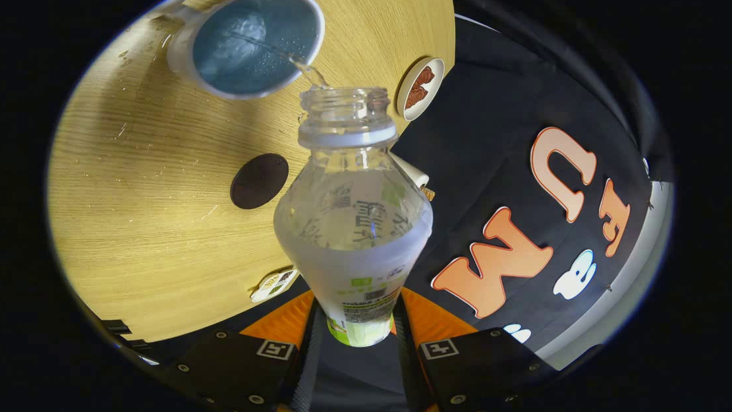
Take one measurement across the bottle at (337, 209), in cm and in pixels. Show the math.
Actual span ≈ 5.7 cm
Endpoints: (282, 197), (431, 230)
Span in pixels = √((431 - 282)² + (230 - 197)²) = 153 px
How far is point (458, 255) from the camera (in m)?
0.591
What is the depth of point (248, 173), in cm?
23.9
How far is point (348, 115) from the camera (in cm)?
6.0
